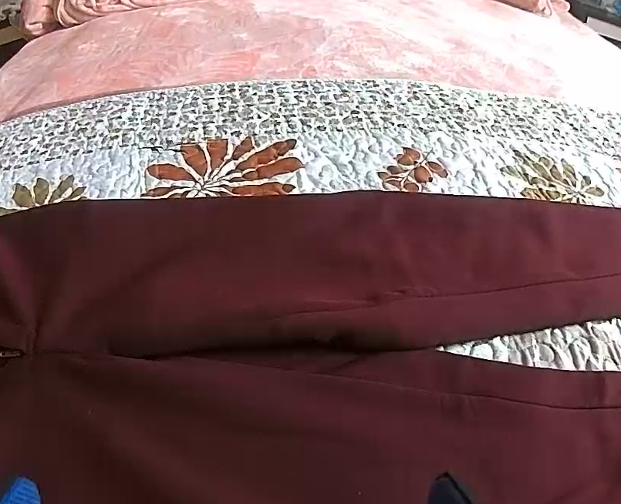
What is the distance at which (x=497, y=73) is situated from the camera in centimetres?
72.4

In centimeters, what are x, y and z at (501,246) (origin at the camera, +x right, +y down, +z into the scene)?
(16.8, -1.1, 39.7)

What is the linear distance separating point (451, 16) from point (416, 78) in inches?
18.36

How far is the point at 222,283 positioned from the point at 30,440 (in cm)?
17.3

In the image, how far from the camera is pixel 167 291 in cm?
32.9

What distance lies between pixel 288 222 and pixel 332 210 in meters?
0.043

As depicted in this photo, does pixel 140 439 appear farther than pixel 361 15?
No

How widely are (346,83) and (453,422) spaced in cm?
48.5

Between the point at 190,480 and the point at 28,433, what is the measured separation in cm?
11.6

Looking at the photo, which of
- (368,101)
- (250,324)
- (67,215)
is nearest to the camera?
(250,324)

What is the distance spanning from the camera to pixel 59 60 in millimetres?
804

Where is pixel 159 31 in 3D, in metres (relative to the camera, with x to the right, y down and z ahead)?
(-0.281, -0.463, 0.858)

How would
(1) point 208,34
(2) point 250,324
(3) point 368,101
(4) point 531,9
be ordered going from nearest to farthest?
(2) point 250,324
(3) point 368,101
(1) point 208,34
(4) point 531,9

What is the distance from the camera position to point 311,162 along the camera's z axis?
1.579 ft

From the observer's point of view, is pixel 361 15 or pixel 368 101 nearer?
pixel 368 101

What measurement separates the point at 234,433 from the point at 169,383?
0.178 feet

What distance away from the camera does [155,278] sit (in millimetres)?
338

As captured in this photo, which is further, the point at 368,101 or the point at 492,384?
the point at 368,101

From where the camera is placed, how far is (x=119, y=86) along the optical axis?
2.128 ft

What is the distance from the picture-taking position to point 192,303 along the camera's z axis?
1.055 ft

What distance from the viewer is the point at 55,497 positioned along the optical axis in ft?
0.727

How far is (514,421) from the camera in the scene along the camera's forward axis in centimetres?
28.0

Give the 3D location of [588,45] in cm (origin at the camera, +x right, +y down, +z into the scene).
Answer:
(74.3, -57.9, 100.9)
